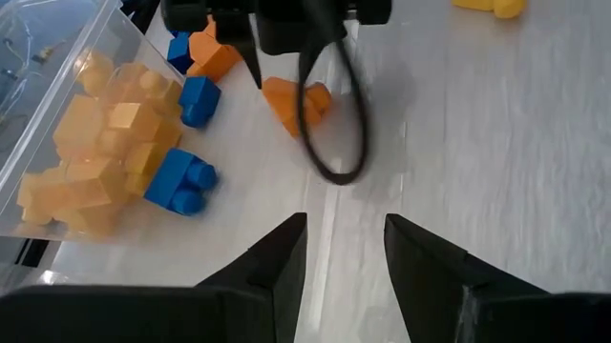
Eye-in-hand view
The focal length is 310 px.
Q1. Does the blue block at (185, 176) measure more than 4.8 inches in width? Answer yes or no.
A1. no

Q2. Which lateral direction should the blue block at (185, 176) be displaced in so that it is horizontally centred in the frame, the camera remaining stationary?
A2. right

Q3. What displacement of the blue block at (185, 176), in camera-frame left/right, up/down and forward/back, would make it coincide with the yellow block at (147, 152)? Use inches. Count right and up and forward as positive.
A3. [-2.0, 1.0, 0.8]

